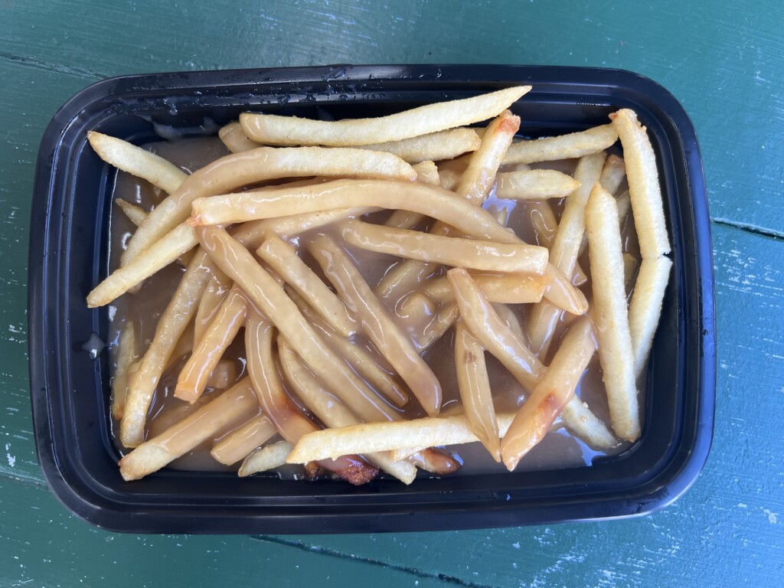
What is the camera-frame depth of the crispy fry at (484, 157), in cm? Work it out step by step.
Edge pixels: (509, 110), (468, 199)
Real span across the view ≈ 3.4 cm
Span in the image = √((509 − 468)² + (199 − 110)²) = 98 px
Focal length ≈ 590 px
Depth = focal length × real span / span in the image = 590 × 3.4 / 98 = 20.5 cm
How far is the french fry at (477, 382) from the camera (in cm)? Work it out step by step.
Edge pixels: (461, 319), (485, 447)
Real span across the view ≈ 4.4 cm
Span in the image = √((485 − 461)² + (447 − 319)²) = 130 px
Depth = focal length × real span / span in the image = 590 × 4.4 / 130 = 20.0 cm
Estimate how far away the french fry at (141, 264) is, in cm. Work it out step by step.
Edge pixels: (87, 307), (194, 228)
Real span across the view ≈ 4.5 cm
Span in the image = √((194 − 87)² + (307 − 228)²) = 133 px
Depth = focal length × real span / span in the image = 590 × 4.5 / 133 = 20.0 cm
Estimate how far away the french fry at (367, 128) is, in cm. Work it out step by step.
Edge pixels: (239, 125), (524, 96)
Real span across the view ≈ 9.7 cm
Span in the image = √((524 − 239)² + (125 − 96)²) = 286 px
Depth = focal length × real span / span in the image = 590 × 9.7 / 286 = 20.0 cm
